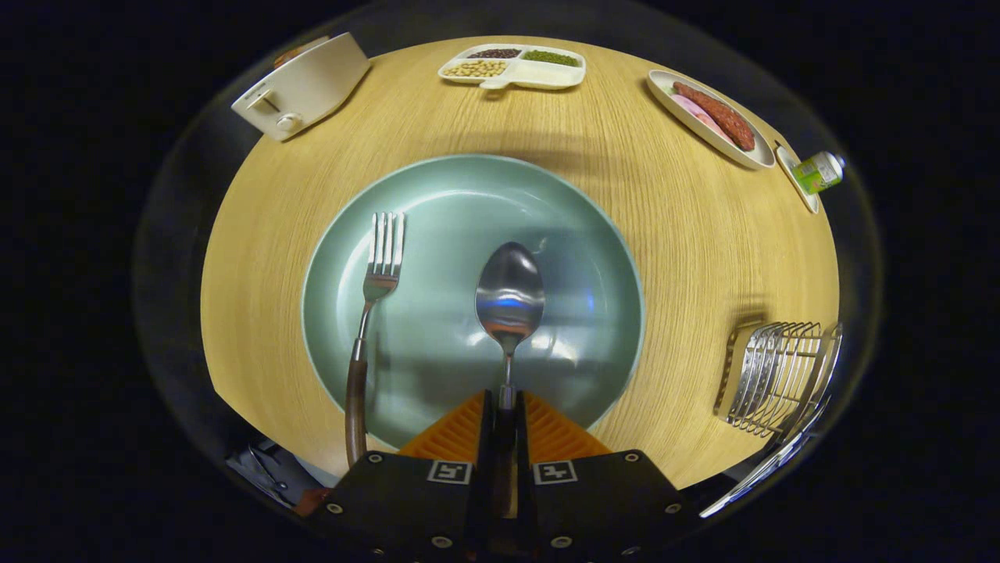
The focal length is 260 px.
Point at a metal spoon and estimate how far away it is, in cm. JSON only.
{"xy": [508, 292], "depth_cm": 14.3}
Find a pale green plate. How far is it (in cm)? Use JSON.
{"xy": [477, 200], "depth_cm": 15.8}
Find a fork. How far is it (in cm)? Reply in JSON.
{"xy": [387, 241], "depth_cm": 15.8}
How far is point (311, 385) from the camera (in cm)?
16.4
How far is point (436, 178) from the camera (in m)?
0.147
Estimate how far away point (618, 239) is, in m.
0.131
